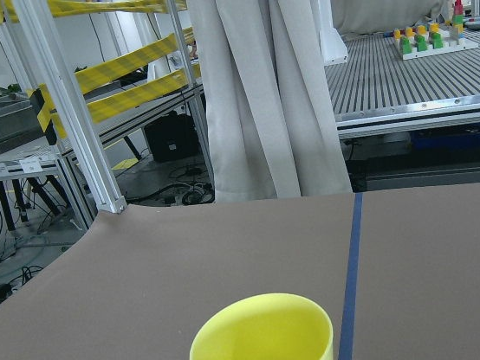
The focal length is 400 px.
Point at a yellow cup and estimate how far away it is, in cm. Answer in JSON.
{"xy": [262, 354], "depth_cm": 26.1}
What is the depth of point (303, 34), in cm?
99.3
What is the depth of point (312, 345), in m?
0.240
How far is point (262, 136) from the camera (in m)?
1.090
